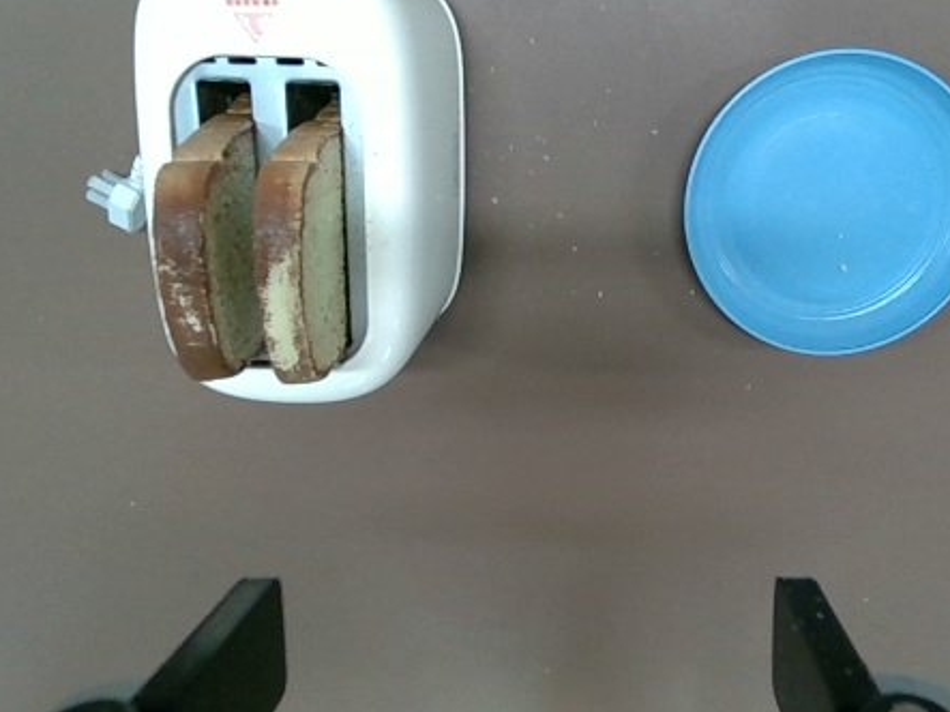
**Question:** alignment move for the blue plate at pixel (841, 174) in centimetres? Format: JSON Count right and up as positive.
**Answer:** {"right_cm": 18.0, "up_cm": 9.8}

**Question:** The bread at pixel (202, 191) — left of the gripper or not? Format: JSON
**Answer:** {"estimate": true}

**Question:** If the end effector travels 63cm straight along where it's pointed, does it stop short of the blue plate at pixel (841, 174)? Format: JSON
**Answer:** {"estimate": false}

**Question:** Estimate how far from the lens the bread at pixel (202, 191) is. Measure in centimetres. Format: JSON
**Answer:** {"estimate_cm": 33.0}

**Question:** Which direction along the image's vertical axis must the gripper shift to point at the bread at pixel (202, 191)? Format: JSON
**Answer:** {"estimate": "up"}

